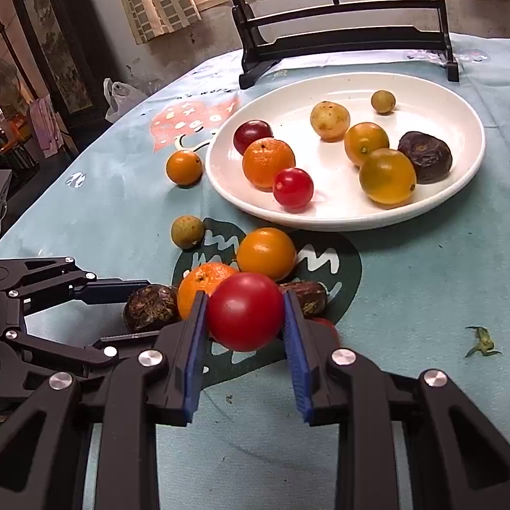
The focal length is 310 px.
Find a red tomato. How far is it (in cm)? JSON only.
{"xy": [245, 314], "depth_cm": 10.6}
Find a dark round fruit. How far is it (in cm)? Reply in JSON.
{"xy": [428, 153], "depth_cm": 19.4}
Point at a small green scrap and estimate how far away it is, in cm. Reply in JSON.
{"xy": [483, 345], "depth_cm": 11.7}
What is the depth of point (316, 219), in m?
0.177
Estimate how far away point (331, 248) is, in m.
0.204
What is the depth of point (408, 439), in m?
0.058
